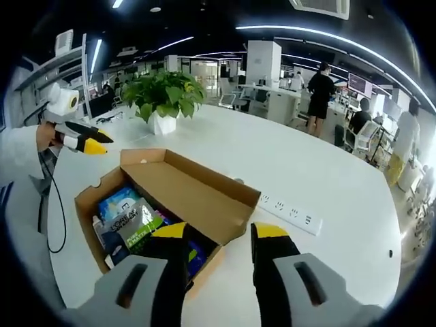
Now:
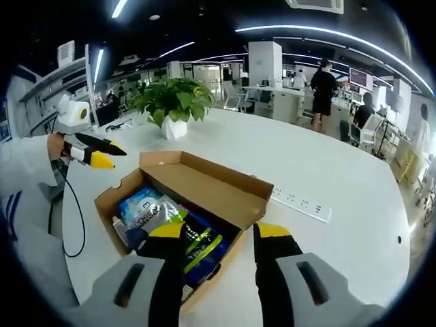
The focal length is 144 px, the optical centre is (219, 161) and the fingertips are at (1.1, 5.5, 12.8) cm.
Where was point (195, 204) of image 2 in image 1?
[170, 212]
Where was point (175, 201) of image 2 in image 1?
[151, 206]
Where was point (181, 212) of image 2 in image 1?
[156, 218]
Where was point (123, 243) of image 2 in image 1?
[101, 245]
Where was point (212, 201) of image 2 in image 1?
[190, 209]
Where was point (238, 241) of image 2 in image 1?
[216, 255]
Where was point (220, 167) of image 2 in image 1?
[204, 169]
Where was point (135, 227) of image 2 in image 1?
[111, 231]
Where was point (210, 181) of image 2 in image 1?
[194, 184]
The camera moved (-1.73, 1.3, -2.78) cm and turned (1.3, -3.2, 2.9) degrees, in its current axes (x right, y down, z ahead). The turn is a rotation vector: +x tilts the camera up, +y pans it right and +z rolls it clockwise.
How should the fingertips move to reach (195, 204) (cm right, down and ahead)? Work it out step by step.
In image 1: (170, 212)
Lens distortion: too large to triangulate
Depth by eye ≈ 23.2 cm
Right of the camera ≈ -4.0 cm
Down from the camera ≈ 7.3 cm
Offset = (right, down, depth) - fingertips = (-4.0, 7.3, 23.2) - (1.1, 5.5, 12.8) = (-5.1, 1.8, 10.4) cm
If I closed now, would that point be between the fingertips? no
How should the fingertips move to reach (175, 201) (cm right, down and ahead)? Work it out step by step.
In image 1: (151, 206)
Lens distortion: too large to triangulate
Depth by eye ≈ 27.3 cm
Right of the camera ≈ -8.8 cm
Down from the camera ≈ 8.1 cm
Offset = (right, down, depth) - fingertips = (-8.8, 8.1, 27.3) - (1.1, 5.5, 12.8) = (-9.9, 2.6, 14.5) cm
If I closed now, would that point be between the fingertips? no
